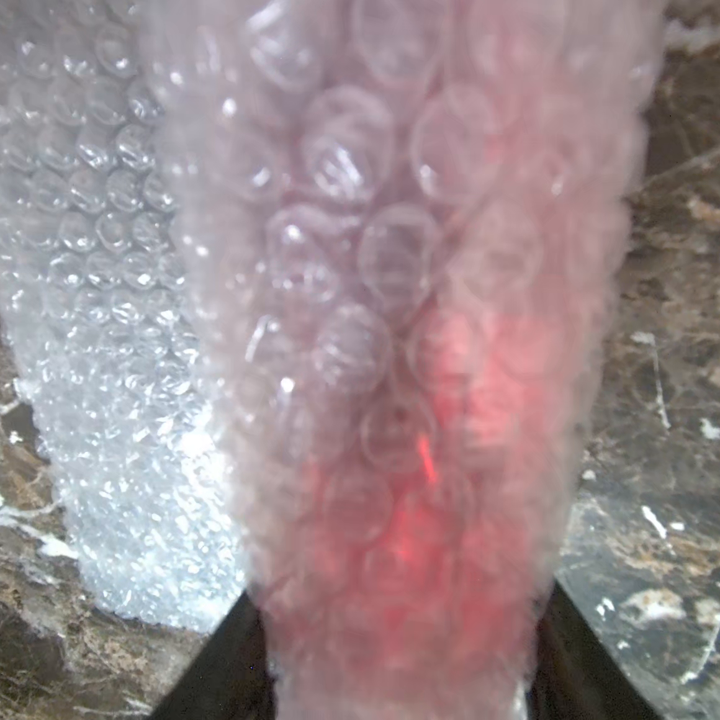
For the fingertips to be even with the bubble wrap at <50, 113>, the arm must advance 60 mm.
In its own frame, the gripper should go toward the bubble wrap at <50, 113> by 94 mm left and 90 mm up.
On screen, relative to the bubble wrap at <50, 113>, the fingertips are lower.
